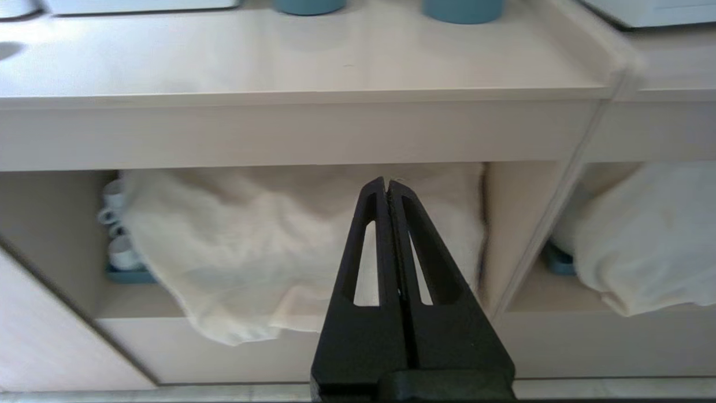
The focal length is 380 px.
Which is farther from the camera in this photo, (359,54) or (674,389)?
(674,389)

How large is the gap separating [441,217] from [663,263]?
0.455 m

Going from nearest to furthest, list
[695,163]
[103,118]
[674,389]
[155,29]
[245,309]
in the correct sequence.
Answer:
[103,118] → [155,29] → [695,163] → [245,309] → [674,389]

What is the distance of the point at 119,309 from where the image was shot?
30.05 inches

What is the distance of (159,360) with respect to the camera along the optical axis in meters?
0.893

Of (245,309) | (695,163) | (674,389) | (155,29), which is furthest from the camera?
(674,389)

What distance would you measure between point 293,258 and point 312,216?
0.351 ft

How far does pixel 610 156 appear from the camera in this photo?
472 mm

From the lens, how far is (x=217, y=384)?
1007mm

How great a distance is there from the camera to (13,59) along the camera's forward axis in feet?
1.509

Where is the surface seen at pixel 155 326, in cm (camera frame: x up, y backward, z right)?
(-26.1, -77.4, -42.5)

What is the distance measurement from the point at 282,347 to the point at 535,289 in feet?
1.865

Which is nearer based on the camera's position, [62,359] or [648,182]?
[648,182]

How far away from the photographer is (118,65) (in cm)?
44.6

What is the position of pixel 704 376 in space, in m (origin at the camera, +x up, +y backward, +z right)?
(-0.477, -1.020, 0.944)

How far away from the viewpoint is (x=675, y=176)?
0.628 metres

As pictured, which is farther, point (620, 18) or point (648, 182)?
point (648, 182)

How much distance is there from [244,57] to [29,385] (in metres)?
1.077

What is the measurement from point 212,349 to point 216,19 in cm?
68.9

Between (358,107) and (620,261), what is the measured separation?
0.663 meters

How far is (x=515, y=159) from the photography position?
1.551 ft

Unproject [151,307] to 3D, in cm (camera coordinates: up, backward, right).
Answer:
(-22.0, -76.6, -42.9)

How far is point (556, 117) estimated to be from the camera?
1.398 ft
